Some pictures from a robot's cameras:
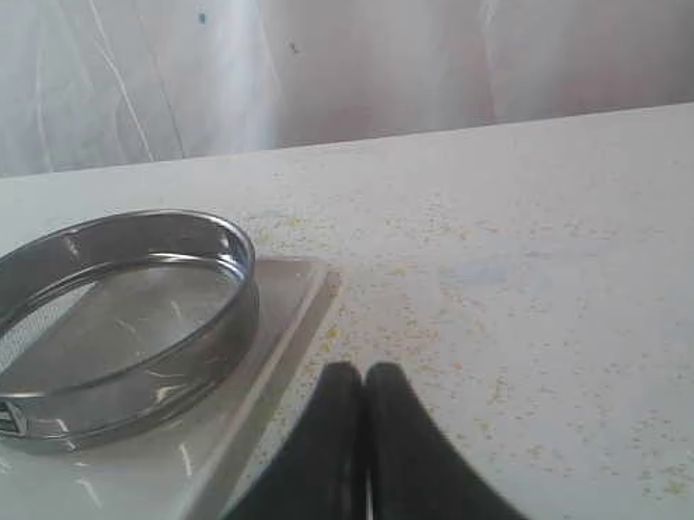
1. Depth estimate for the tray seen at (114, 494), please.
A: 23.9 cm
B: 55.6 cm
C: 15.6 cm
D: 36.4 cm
D: 36.4 cm
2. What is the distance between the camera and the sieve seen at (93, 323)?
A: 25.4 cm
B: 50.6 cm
B: 50.6 cm
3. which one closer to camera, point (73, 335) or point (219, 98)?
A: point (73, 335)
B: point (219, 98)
A: point (73, 335)
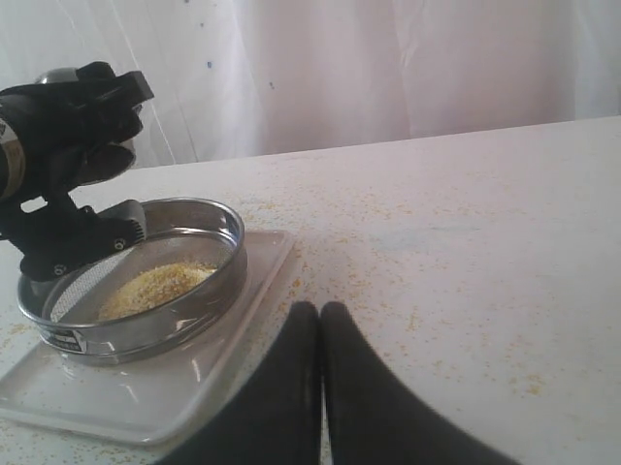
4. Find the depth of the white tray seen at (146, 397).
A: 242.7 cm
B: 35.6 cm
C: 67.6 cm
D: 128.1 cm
B: 35.6 cm
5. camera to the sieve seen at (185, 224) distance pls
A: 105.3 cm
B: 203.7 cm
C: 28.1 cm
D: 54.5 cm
D: 54.5 cm
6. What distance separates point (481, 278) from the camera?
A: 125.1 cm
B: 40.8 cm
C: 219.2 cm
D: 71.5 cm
B: 40.8 cm
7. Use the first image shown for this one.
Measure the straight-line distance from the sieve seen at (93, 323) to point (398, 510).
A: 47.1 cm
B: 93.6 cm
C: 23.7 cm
A: 47.1 cm
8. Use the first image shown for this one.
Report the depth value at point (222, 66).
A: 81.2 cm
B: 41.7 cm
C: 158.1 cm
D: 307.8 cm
A: 81.2 cm
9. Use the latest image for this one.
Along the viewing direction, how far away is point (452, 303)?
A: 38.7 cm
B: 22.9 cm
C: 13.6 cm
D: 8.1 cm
A: 38.7 cm
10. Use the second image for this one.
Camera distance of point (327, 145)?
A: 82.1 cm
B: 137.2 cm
A: 82.1 cm
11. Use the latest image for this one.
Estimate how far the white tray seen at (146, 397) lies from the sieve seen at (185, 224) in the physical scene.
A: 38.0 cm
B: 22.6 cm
B: 22.6 cm
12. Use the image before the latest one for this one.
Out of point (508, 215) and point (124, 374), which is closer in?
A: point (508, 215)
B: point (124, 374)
B: point (124, 374)
